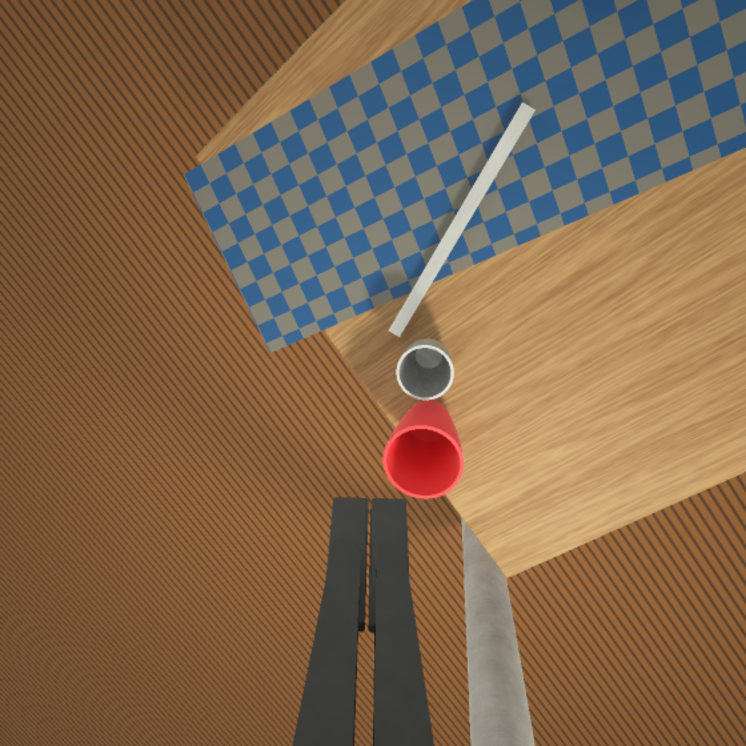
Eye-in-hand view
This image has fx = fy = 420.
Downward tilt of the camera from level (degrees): 72
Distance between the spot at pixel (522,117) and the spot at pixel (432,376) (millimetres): 252
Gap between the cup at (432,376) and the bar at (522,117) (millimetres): 17
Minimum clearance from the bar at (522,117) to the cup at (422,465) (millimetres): 76
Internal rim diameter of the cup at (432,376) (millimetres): 48
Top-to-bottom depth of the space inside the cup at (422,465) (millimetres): 96
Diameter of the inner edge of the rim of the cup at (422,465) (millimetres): 67
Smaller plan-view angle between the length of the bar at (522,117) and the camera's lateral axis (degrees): 60
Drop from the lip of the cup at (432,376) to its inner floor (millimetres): 74
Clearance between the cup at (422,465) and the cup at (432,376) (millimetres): 16
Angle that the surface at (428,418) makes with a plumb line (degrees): 4
